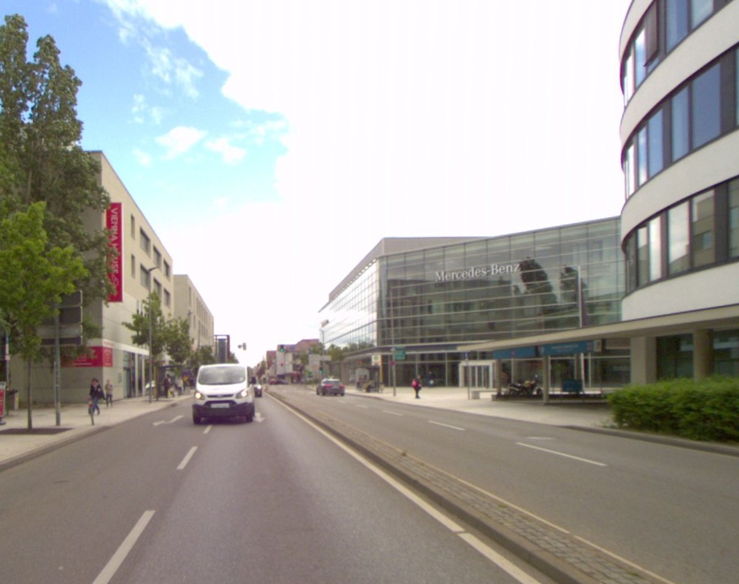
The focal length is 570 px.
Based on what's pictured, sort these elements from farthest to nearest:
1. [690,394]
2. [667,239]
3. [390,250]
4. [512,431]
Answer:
[390,250] → [667,239] → [512,431] → [690,394]

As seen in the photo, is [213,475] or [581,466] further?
[581,466]

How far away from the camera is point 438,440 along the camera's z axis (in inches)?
635

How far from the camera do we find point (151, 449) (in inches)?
483

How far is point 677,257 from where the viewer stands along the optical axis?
2204 cm

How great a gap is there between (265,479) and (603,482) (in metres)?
5.68

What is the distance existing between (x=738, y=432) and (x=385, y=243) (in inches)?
2750

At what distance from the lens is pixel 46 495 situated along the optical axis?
7.37 meters

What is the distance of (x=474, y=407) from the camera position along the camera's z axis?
34085 mm

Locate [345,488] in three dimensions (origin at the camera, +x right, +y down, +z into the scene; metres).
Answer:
(-0.42, 3.04, 8.73)

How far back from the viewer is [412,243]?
8265cm

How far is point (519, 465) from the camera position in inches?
467

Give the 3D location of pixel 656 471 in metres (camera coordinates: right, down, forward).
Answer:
(5.22, 3.48, 11.97)

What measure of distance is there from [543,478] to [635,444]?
6.72 m

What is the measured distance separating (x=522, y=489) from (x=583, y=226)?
5765cm

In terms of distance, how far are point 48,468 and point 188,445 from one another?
362cm

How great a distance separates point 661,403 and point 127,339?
31951 mm

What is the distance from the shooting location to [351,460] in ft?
36.6

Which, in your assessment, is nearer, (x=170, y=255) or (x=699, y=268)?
(x=699, y=268)

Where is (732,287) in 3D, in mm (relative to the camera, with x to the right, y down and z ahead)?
(9749, 77, 18938)

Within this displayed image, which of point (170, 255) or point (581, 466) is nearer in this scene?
point (581, 466)

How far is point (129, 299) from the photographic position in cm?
3848

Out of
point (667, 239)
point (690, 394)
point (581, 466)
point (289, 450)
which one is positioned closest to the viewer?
point (581, 466)
